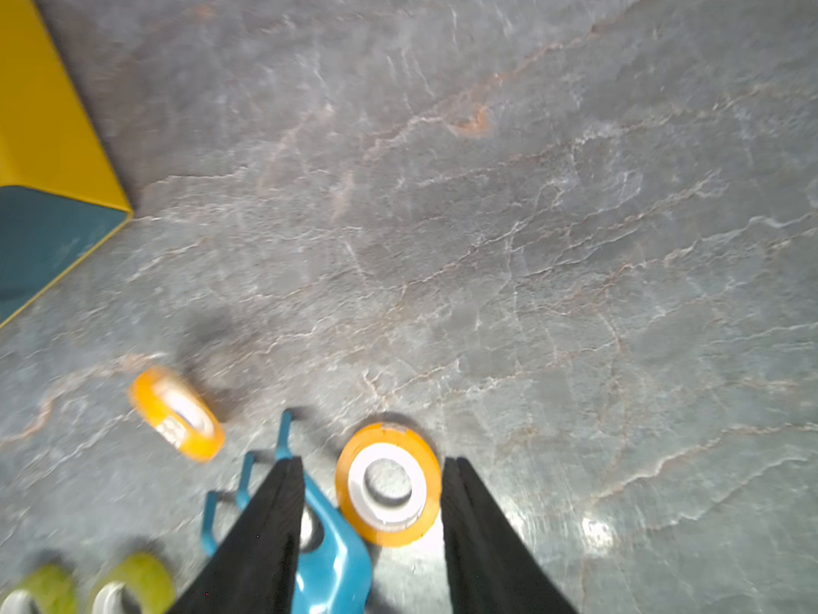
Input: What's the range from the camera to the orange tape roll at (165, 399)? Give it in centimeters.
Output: 18.8 centimeters
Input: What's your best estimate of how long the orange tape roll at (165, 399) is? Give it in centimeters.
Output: 5.4 centimeters
